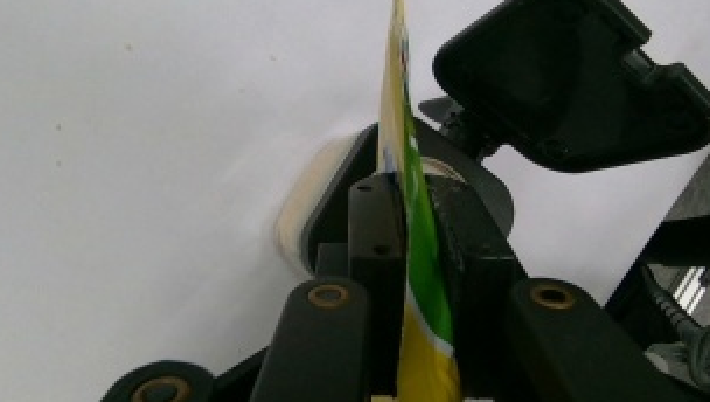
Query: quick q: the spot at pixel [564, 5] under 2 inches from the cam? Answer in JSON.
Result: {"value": false}
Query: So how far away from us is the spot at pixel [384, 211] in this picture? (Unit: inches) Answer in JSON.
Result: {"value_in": 3.9}
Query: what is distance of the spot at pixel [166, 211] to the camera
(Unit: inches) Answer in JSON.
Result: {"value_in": 9.6}
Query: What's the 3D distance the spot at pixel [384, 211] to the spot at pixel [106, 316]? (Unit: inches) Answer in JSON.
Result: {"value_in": 7.5}
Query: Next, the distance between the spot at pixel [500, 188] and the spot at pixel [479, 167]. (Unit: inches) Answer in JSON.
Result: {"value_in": 0.5}
